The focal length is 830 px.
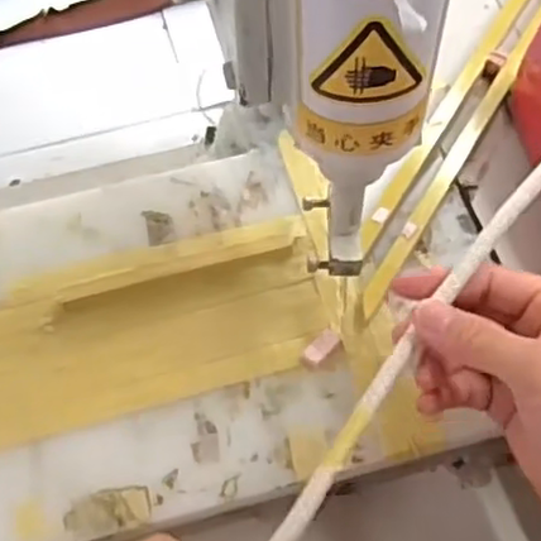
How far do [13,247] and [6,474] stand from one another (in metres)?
0.130

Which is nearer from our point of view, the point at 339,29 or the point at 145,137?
the point at 339,29

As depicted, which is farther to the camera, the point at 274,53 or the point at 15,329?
the point at 15,329

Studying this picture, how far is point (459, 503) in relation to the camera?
18.19 inches

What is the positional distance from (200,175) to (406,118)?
0.206 m

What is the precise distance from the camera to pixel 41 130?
1.923 feet

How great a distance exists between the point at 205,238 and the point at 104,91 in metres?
0.191

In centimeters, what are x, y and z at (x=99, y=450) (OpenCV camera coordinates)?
(-8.6, 9.0, 42.0)

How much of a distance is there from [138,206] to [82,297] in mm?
66

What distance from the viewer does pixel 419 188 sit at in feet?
1.572

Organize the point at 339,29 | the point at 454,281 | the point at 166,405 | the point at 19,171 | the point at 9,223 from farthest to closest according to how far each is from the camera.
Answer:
the point at 19,171 > the point at 9,223 > the point at 166,405 > the point at 454,281 > the point at 339,29

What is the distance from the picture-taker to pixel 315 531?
442 mm

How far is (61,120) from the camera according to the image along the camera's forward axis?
590mm

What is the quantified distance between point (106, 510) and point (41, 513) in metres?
0.032

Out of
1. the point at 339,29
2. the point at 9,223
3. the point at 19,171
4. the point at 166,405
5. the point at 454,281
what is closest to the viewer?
the point at 339,29

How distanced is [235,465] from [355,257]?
11.8 cm

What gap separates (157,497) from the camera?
406mm

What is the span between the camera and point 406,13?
242mm

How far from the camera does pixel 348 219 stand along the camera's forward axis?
402mm

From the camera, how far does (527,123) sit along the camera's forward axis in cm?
48.0

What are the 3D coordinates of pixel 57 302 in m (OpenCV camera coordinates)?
(-0.115, 0.017, 0.448)

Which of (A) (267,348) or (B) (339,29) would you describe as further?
(A) (267,348)

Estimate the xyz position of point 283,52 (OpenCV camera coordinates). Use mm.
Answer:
(5, -76, 287)
